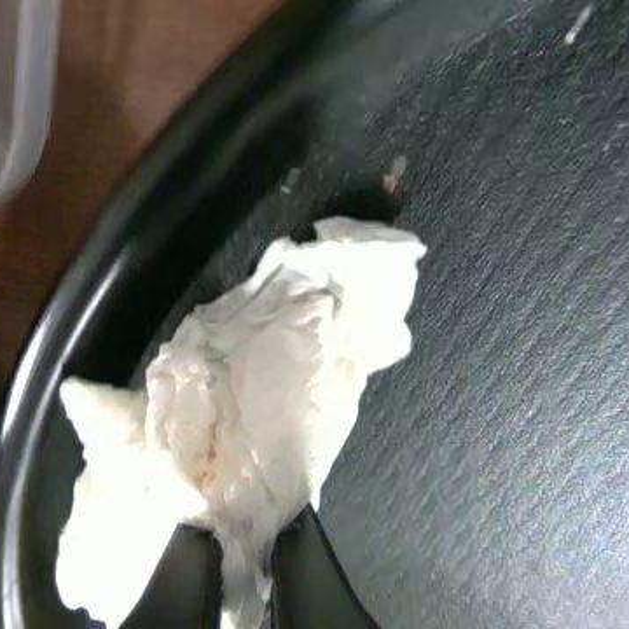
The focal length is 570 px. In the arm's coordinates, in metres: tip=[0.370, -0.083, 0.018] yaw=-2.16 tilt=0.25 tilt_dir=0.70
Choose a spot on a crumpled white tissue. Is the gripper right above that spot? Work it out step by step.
Crumpled white tissue: at (254, 393)
Where the gripper would land: (275, 442)
Offset right in the image ≈ 0.000 m
Offset up in the image ≈ 0.023 m
Image right, in the arm's axes = (cos(yaw), sin(yaw)) = (cos(-2.16), sin(-2.16)) = (-0.556, -0.831)
Image up, in the arm's axes = (-sin(yaw), cos(yaw)) = (0.831, -0.556)
Move = offset right × image right + offset up × image up = 0.000 × (-0.556, -0.831) + 0.023 × (0.831, -0.556) = (0.019, -0.013) m
Target = tip + move = (0.370, -0.083) + (0.019, -0.013) = (0.389, -0.096) m
Length of the move = √(0.019² + (-0.013)²) = 0.023 m
Lined up (within 0.02 m)? 0.023 ≥ 0.02, so no
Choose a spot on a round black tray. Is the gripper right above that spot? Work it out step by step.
Round black tray: at (568, 352)
Where the gripper would land: (275, 442)
Offset right in the image ≈ 0.049 m
Offset up in the image ≈ 0.026 m
Image right, in the arm's axes = (cos(yaw), sin(yaw)) = (cos(-2.16), sin(-2.16)) = (-0.556, -0.831)
Image up, in the arm's axes = (-sin(yaw), cos(yaw)) = (0.831, -0.556)
Move = offset right × image right + offset up × image up = 0.049 × (-0.556, -0.831) + 0.026 × (0.831, -0.556) = (-0.006, -0.055) m
Target = tip + move = (0.370, -0.083) + (-0.006, -0.055) = (0.364, -0.138) m
Length of the move = √((-0.006)² + (-0.055)²) = 0.055 m
Lined up (within 0.02 m)? 0.055 ≥ 0.02, so no
